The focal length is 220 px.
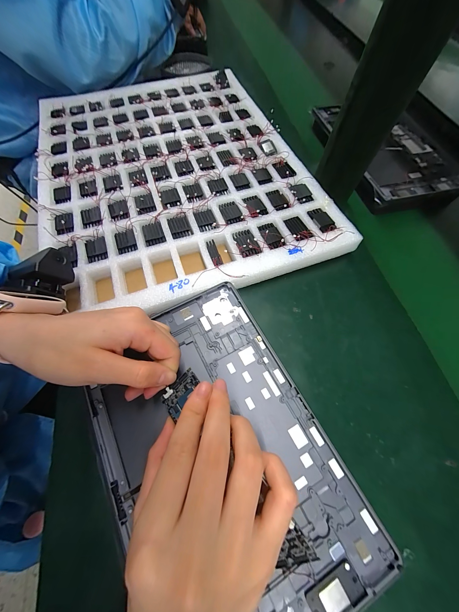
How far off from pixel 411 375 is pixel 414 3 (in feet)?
1.06

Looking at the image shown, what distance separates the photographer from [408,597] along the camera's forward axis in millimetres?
162

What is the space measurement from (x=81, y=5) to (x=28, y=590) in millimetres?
1489

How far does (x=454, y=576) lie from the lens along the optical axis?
164mm

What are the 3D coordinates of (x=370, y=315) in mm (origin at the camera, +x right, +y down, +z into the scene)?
(165, 11, 253)

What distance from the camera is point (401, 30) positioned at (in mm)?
184

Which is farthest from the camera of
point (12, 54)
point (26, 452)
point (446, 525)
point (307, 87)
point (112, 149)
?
point (307, 87)

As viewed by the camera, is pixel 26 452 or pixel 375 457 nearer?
pixel 375 457

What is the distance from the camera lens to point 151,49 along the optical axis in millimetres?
419

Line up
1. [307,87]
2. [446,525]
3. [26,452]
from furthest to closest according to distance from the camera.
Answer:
1. [307,87]
2. [26,452]
3. [446,525]

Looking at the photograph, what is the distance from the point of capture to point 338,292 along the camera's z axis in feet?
0.87

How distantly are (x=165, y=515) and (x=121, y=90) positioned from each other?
613 millimetres

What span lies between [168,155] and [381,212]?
0.34m

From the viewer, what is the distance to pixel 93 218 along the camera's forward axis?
11.20 inches

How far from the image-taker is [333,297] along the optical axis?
0.26 metres

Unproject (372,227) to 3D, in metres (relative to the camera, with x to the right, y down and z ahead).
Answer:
(0.224, -0.124, 0.338)

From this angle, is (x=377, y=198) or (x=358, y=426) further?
(x=377, y=198)

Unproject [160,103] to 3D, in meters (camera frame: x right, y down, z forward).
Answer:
(-0.126, -0.374, 0.398)

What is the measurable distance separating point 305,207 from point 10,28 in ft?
1.83

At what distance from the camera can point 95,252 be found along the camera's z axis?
26.1 centimetres

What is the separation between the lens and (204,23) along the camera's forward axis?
55.9 cm

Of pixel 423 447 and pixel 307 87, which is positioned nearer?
pixel 423 447

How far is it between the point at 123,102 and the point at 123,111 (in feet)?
0.11
